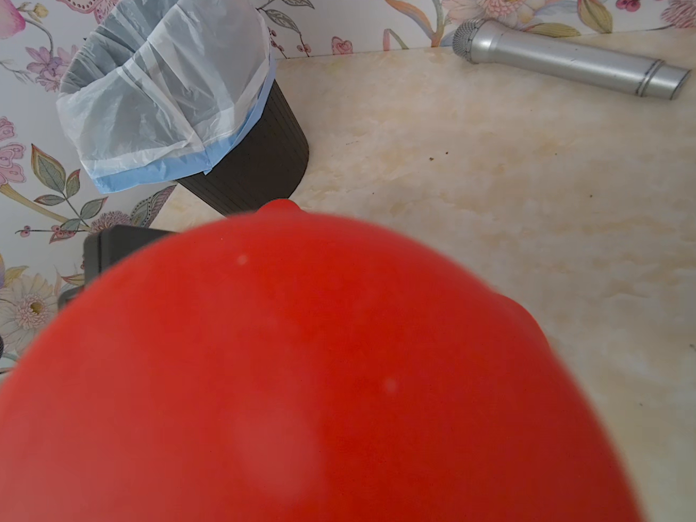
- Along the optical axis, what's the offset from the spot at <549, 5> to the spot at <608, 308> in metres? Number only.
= -0.104
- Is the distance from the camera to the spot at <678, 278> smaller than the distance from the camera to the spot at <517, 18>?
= yep
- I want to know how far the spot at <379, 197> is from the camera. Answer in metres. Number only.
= 0.465
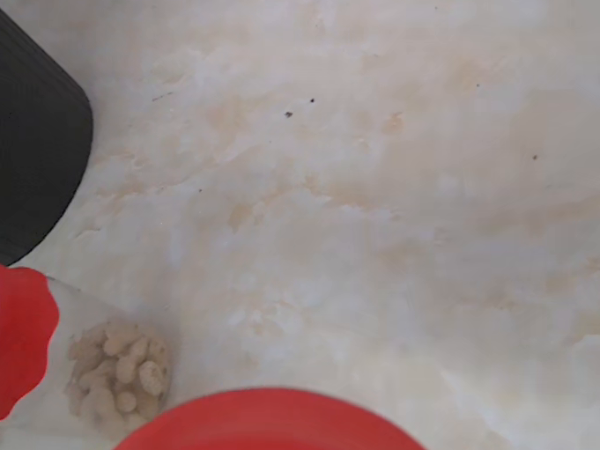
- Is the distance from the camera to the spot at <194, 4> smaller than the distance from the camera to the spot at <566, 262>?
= nope
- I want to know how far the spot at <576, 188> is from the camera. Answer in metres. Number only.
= 0.303
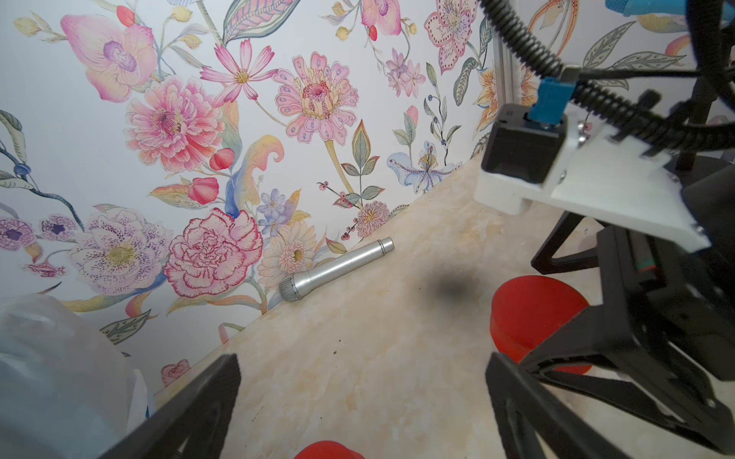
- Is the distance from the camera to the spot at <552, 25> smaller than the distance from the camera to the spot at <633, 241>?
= nope
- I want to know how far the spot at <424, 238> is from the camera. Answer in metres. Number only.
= 0.509
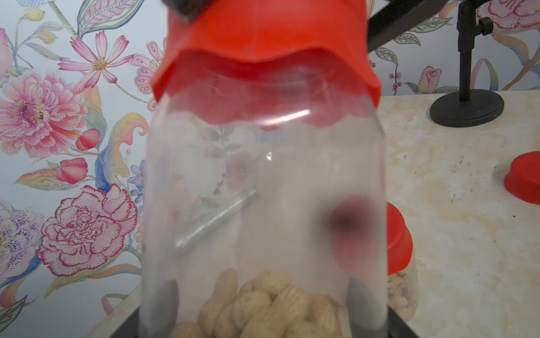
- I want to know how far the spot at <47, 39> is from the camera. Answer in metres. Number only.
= 0.331
